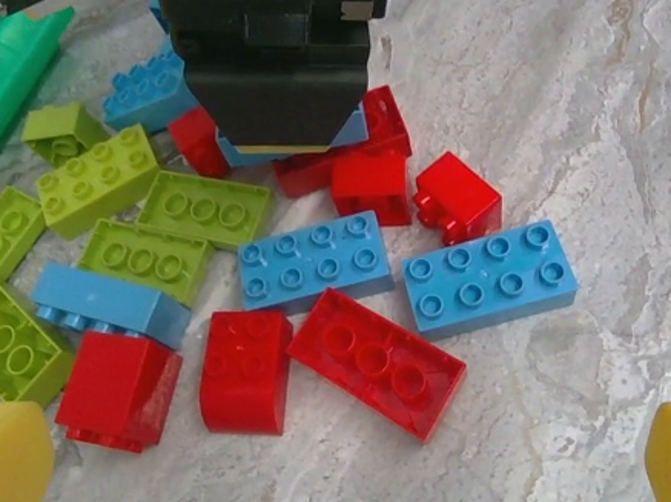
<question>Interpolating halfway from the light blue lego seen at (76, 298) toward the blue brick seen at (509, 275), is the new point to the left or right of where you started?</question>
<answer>Right.</answer>
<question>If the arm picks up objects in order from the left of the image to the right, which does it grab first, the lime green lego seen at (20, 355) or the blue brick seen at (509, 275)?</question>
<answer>The lime green lego.</answer>
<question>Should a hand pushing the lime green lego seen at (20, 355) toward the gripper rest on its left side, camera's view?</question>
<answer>Yes.</answer>
